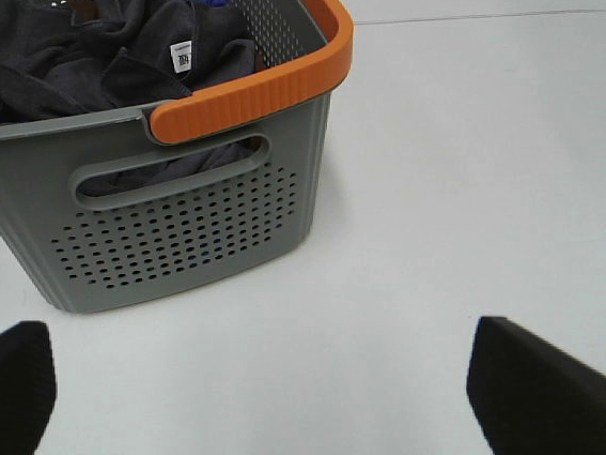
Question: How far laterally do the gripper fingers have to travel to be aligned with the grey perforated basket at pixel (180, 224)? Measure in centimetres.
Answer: 5.1 left

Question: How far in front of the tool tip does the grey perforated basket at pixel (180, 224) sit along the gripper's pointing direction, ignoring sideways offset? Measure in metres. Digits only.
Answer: 0.226

